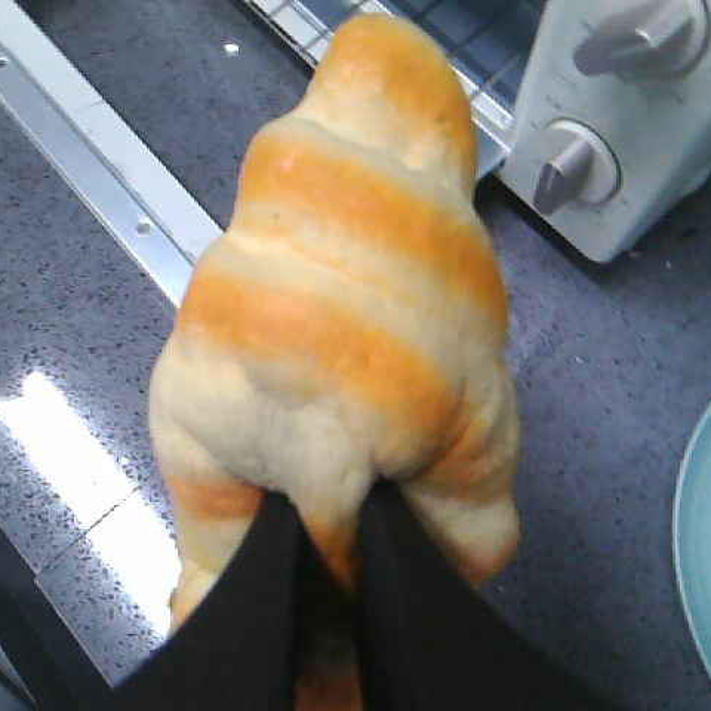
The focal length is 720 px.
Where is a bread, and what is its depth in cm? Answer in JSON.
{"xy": [332, 362], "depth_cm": 10.9}
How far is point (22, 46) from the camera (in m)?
0.376
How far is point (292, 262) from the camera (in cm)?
11.5
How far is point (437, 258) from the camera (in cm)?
12.1
